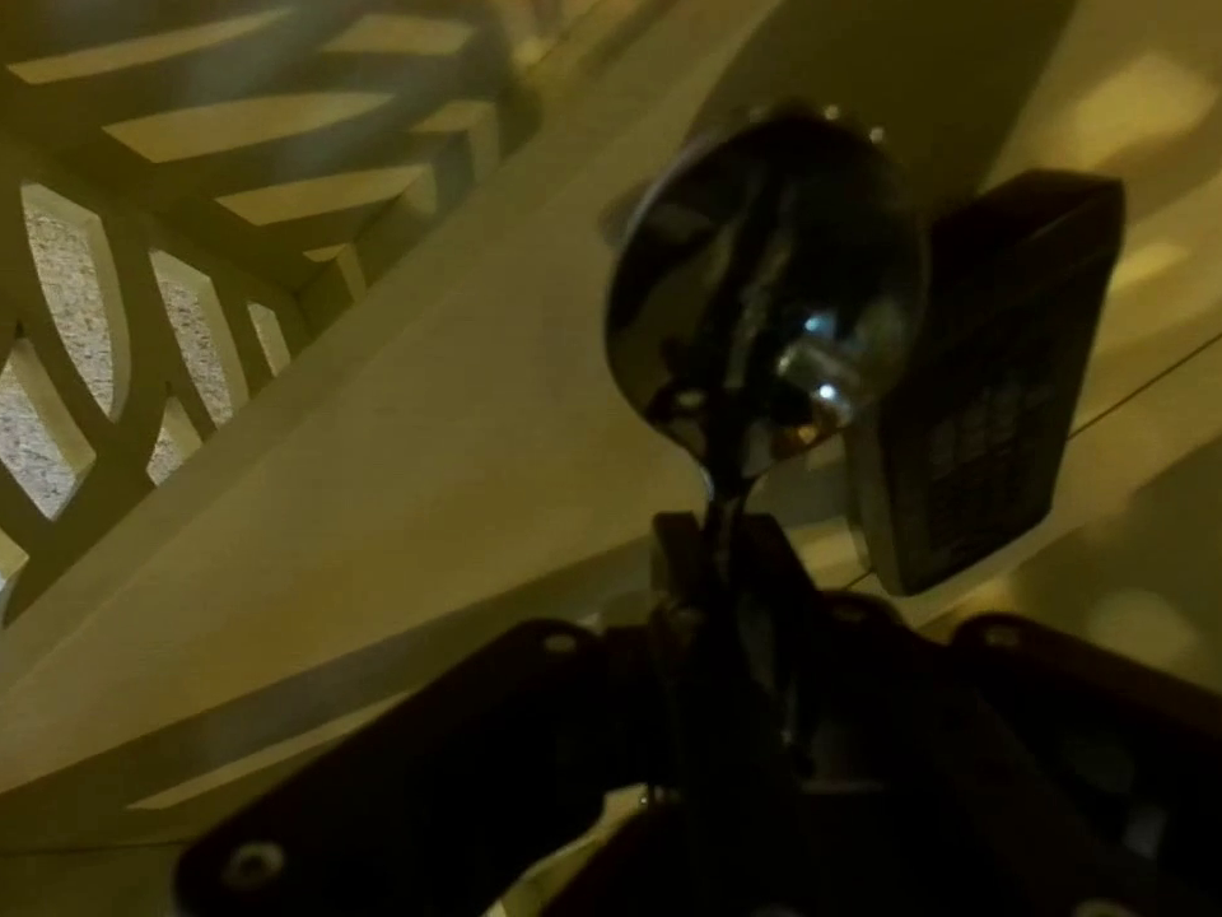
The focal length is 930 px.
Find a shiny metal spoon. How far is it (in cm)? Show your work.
Position in the image: (769, 271)
Endpoints: (648, 421), (887, 157)
Apparent size = √((887 - 648)² + (421 - 157)²) = 356 px
Real size ≈ 4.8 cm
Distance from the camera = focal length × real size / apparent size = 930 × 4.8 / 356 = 12.5 cm
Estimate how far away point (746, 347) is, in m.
0.133
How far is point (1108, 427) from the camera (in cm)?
28.4
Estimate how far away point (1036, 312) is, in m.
0.167
